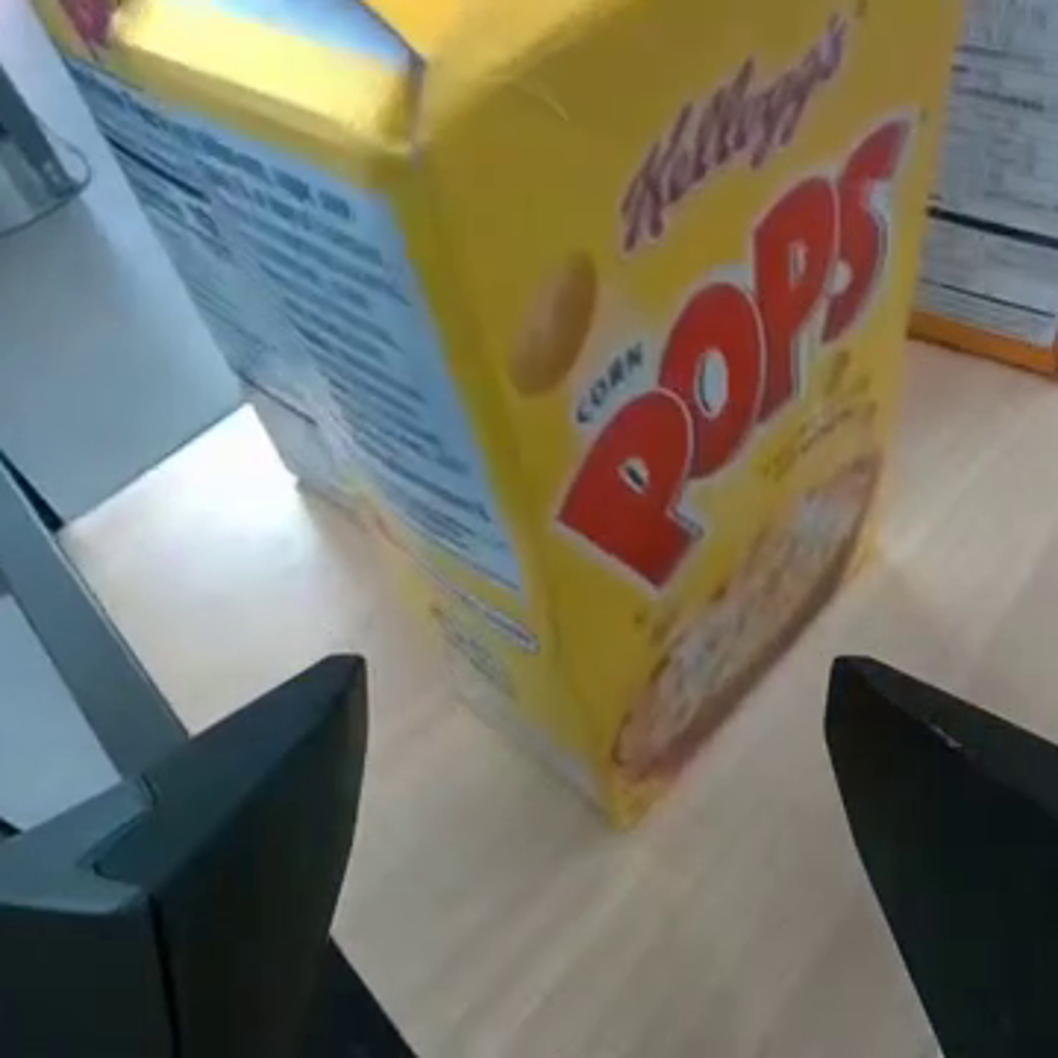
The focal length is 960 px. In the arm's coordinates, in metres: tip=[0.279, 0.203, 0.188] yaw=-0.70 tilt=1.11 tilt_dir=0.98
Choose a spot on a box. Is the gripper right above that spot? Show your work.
Box: pixel (559, 204)
Where the gripper would land: (659, 877)
Offset right in the image ≈ 0.005 m (measured in the arm's xy plane; from this camera angle, the point appears left of the landing spot)
Offset up in the image ≈ 0.011 m
Image right, in the arm's axes = (cos(yaw), sin(yaw)) = (cos(-0.70), sin(-0.70)) = (0.765, -0.644)
Image up, in the arm's axes = (-sin(yaw), cos(yaw)) = (0.644, 0.765)
Move = offset right × image right + offset up × image up = 0.005 × (0.765, -0.644) + 0.011 × (0.644, 0.765) = (0.011, 0.005) m
Goal = tip + move = (0.279, 0.203) + (0.011, 0.005) = (0.290, 0.208) m
Length of the move = √(0.011² + 0.005²) = 0.012 m
Lined up (within 0.02 m)? 0.012 < 0.02, so yes
